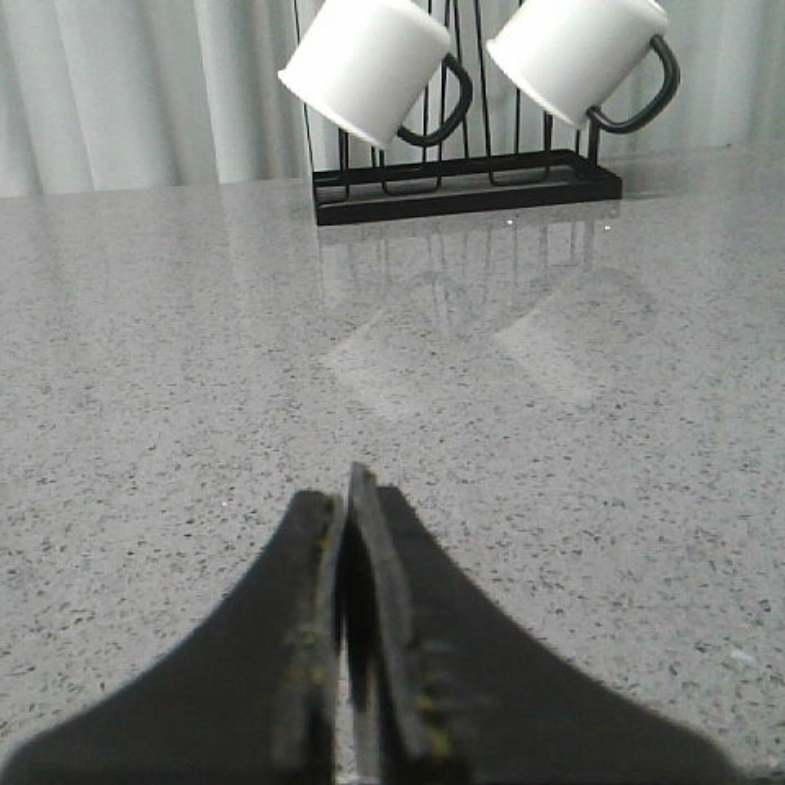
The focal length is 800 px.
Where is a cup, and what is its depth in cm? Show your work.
Position in the image: (566, 53)
Opposite edges: (499, 67), (677, 67)
Size in the image = 677 − 499 = 178 px
Actual size ≈ 11.5 cm
Distance from the camera = focal length × actual size ÷ size in the image = 800 × 11.5 ÷ 178 = 51.7 cm
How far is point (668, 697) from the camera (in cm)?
18.7
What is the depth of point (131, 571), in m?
0.24
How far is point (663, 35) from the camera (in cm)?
52.7
